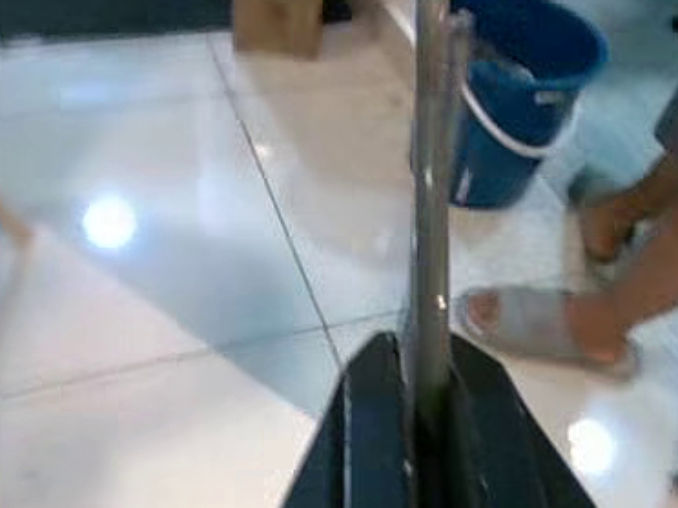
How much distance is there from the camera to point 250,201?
1.189m

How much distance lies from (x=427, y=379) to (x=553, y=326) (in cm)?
95.8

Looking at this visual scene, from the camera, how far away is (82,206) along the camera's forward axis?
3.761 ft

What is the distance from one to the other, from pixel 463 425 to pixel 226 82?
4.542ft

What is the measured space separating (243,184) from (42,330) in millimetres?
391

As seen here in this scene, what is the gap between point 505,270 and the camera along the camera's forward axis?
3.717 ft

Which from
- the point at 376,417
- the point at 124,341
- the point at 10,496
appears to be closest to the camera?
the point at 376,417

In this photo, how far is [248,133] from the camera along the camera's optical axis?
1297 millimetres

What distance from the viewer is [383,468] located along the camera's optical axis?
7.3 cm

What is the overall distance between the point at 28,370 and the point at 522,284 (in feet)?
2.199

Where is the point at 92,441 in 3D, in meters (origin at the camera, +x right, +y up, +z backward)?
(-0.291, -0.222, -0.888)

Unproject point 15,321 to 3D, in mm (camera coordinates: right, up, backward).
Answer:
(-424, -89, -990)

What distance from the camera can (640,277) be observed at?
0.897 metres

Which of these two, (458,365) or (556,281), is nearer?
(458,365)

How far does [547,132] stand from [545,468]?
1095 mm

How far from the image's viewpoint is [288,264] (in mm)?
1104

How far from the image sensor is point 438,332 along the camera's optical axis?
0.288ft

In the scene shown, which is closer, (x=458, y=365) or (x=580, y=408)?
(x=458, y=365)

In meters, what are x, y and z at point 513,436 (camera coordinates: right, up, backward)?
(0.018, -0.019, -0.077)

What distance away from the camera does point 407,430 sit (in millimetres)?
80

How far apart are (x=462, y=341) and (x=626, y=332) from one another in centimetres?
96.2

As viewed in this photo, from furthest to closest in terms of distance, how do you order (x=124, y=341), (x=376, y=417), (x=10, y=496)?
(x=124, y=341) → (x=10, y=496) → (x=376, y=417)

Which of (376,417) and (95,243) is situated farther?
(95,243)
